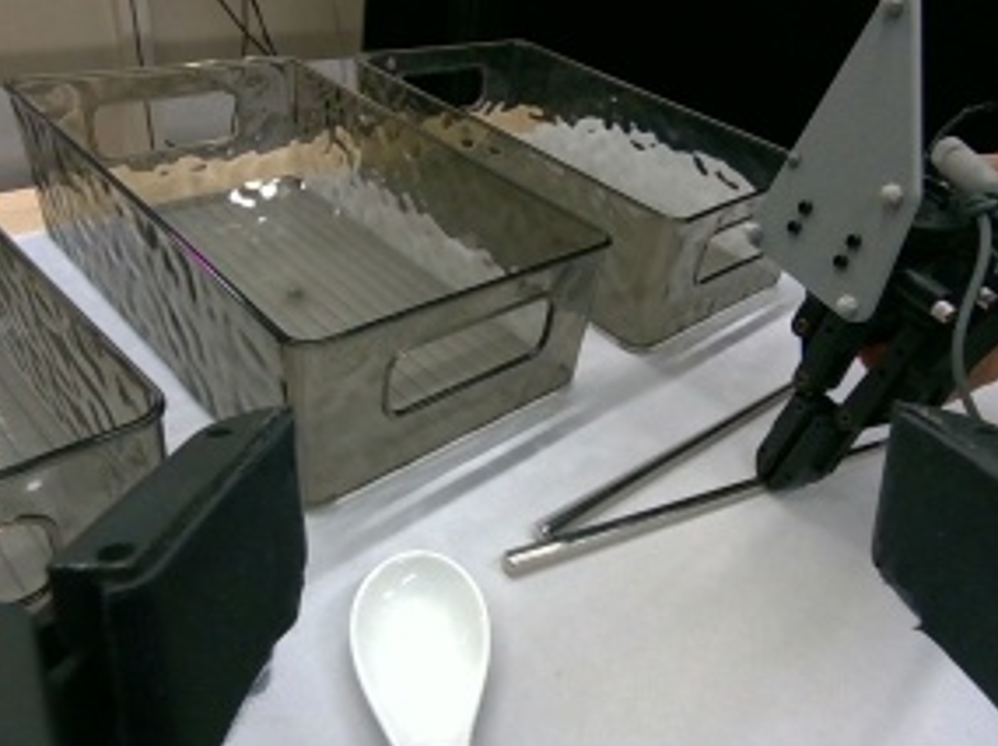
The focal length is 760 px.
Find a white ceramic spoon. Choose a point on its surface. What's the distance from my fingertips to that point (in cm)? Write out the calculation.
Where the fingertips would meet: at (596, 443), depth ~ 11.4 cm
White ceramic spoon: at (421, 646), depth ~ 23.7 cm
Forward = object depth - fingertip depth = 23.7 - 11.4 = 12.3 cm
Right of the fingertips ~ -4.4 cm
Down from the fingertips ~ 7.2 cm
Straight-line distance = sqrt(forward**2 + right**2 + down**2) = sqrt(12.3**2 + (-4.4)**2 + 7.2**2) = 14.9 cm
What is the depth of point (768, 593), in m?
0.281
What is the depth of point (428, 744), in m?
0.209
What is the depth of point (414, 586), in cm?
25.1
